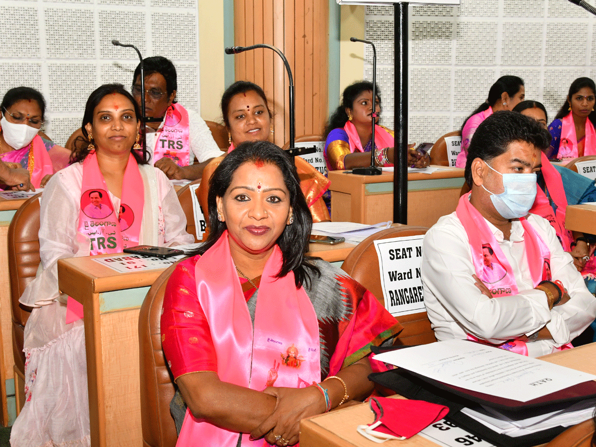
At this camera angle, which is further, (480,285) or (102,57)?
(102,57)

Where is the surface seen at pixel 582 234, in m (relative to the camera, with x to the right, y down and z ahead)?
(1.34, 0.05, 2.86)

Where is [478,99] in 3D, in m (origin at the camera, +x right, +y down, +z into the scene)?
(2.00, -1.38, 6.74)

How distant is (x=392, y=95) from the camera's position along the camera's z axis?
20.0 ft

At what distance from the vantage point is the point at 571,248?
288 centimetres

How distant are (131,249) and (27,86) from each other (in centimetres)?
346

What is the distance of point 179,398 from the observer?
57.6 inches

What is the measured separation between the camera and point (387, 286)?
5.98 feet

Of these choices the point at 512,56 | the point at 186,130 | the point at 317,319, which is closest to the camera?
the point at 317,319

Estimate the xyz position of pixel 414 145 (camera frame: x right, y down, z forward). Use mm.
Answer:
(880, -588, 4562)

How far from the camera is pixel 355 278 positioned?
5.79ft

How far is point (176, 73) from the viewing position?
4.90 meters

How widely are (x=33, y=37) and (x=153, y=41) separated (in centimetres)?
96

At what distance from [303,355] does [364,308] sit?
8.2 inches

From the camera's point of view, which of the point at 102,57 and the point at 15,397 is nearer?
the point at 15,397

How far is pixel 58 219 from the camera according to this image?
2.41 m

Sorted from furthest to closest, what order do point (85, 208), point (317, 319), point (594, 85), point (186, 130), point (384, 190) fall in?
point (594, 85) > point (186, 130) > point (384, 190) > point (85, 208) > point (317, 319)

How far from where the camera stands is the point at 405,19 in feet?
6.93

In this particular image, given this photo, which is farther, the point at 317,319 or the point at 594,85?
the point at 594,85

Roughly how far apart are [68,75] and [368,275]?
13.5 ft

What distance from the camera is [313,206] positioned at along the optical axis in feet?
10.2

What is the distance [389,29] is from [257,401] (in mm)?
5490

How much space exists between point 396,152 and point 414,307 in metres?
0.61
